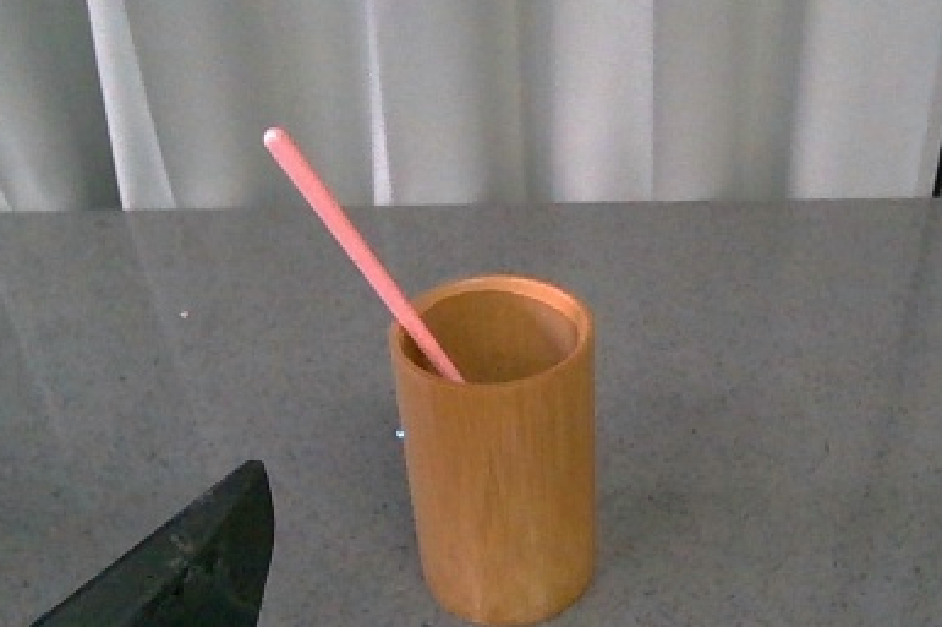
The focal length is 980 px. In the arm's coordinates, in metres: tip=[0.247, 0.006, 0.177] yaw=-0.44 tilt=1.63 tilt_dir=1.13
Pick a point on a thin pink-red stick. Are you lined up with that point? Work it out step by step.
Thin pink-red stick: pixel (404, 307)
Spot straight below the gripper: below the image
Offset right in the image ≈ -0.076 m
Offset up in the image ≈ 0.247 m
Image right, in the arm's axes = (cos(yaw), sin(yaw)) = (cos(-0.44), sin(-0.44)) = (0.905, -0.426)
Image up, in the arm's axes = (-sin(yaw), cos(yaw)) = (0.426, 0.905)
Move = offset right × image right + offset up × image up = -0.076 × (0.905, -0.426) + 0.247 × (0.426, 0.905) = (0.036, 0.256) m
New position = tip + move = (0.247, 0.006) + (0.036, 0.256) = (0.283, 0.262) m
Distance to move = √(0.036² + 0.256²) = 0.259 m
Lined up (within 0.02 m)? 0.259 ≥ 0.02, so no
